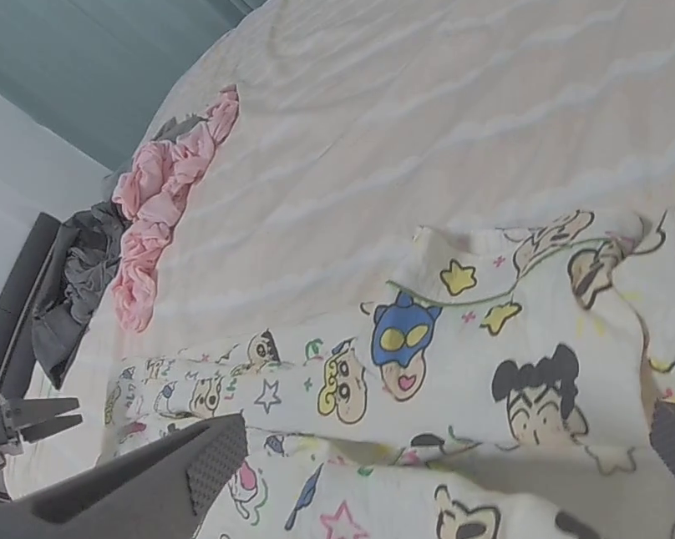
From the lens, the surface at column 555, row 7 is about 28.0 centimetres away.
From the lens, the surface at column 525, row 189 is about 23.8 centimetres away.
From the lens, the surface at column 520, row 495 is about 11.8 centimetres away.
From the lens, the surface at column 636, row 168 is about 18.7 centimetres away.
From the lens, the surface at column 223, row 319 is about 43.1 centimetres away.
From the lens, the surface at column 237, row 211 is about 51.9 centimetres away.
